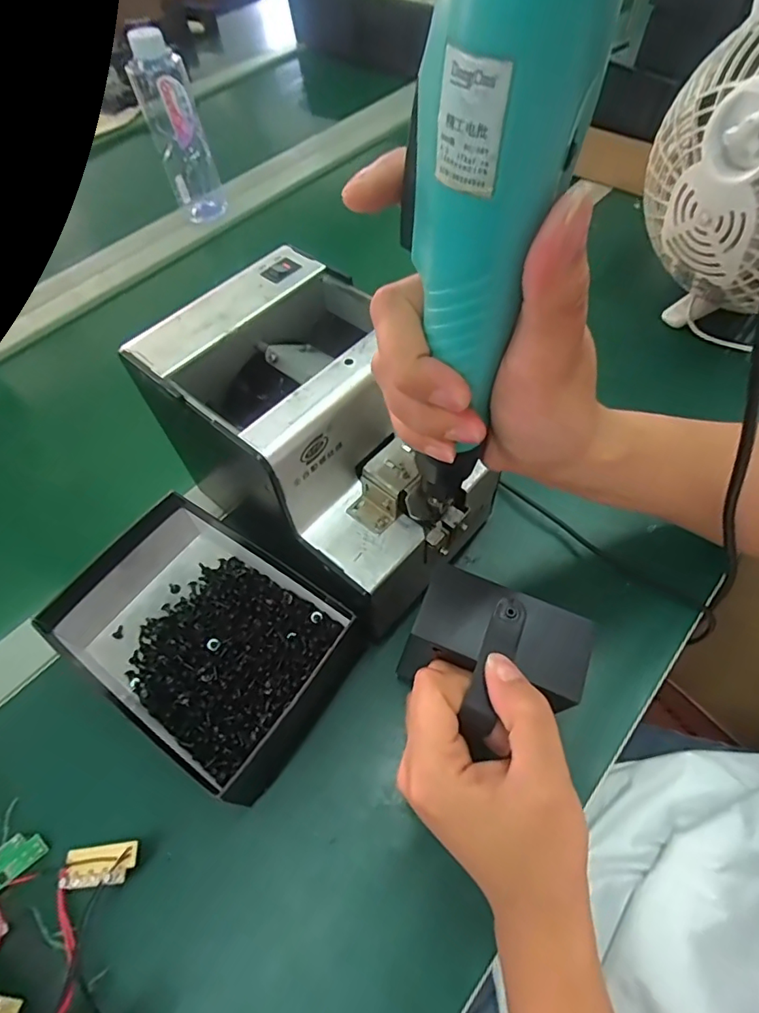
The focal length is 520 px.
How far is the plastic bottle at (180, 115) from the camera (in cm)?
58.1
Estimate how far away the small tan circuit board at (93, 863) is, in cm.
26.4
